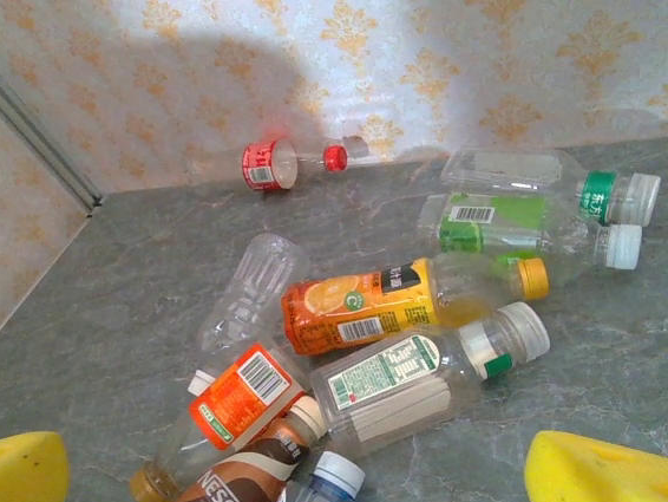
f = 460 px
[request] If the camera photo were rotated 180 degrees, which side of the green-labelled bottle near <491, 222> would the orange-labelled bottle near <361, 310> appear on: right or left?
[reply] right
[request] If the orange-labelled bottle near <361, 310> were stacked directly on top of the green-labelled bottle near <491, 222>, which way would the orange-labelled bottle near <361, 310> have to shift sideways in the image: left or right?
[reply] right
